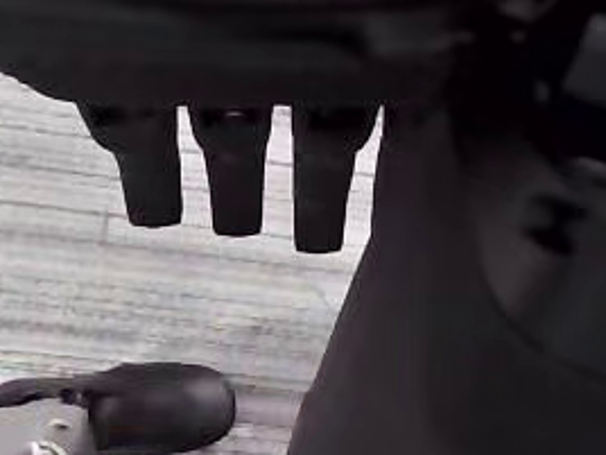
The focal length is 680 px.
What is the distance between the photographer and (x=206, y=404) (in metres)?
0.576

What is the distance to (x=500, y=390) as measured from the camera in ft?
0.255

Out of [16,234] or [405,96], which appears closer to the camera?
[405,96]

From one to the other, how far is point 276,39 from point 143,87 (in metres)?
0.017

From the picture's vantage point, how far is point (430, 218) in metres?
0.072

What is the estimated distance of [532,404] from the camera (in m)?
0.077

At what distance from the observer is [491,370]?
76 mm

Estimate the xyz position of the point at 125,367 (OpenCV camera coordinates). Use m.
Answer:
(-0.154, 0.122, 0.592)

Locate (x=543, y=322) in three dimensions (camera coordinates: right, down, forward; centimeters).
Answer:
(2.4, 1.0, 6.9)

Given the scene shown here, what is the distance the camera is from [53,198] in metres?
0.631

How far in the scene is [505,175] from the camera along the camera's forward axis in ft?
0.209

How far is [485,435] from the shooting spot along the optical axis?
84 mm

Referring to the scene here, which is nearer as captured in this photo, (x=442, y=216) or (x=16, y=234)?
(x=442, y=216)

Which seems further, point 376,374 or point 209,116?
point 209,116

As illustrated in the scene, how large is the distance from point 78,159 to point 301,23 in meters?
0.620

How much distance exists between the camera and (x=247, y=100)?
0.247 feet

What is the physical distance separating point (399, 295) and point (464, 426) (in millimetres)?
18

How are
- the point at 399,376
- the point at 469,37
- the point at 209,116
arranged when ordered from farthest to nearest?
the point at 209,116 → the point at 399,376 → the point at 469,37

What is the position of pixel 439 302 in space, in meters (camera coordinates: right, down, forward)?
(0.015, 0.008, 0.075)

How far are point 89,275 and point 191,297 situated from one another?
0.094 meters

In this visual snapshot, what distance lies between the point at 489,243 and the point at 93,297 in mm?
591

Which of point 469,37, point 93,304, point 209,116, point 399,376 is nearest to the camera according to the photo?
point 469,37
